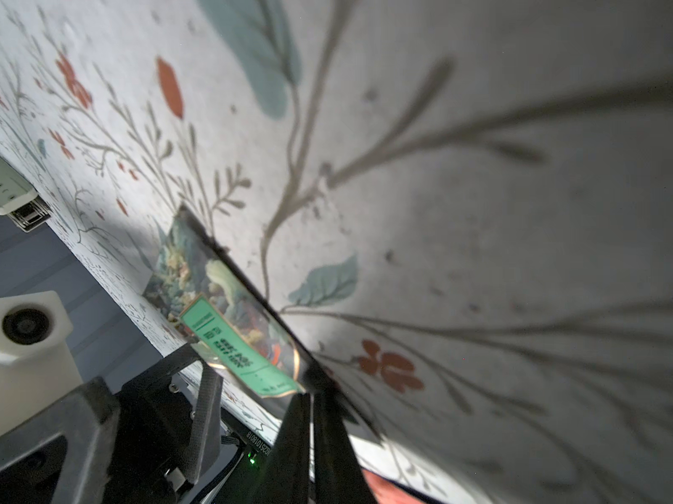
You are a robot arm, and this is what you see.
The depth of the spot at pixel (294, 416) exceeds that of the spot at pixel (518, 274) by 5 centimetres.
Straight-line distance, the spot at pixel (294, 416) to the spot at pixel (518, 274): 7 centimetres.
As far as I can tell, the spot at pixel (302, 473) is 7 centimetres from the camera.
The segment joining the spot at pixel (103, 166) and the spot at pixel (239, 337) has a length of 7 centimetres.
The distance between the lens and the spot at pixel (103, 166) is 9 centimetres.
Of the spot at pixel (239, 337) and the spot at pixel (340, 469), the lower depth value goes to the spot at pixel (340, 469).
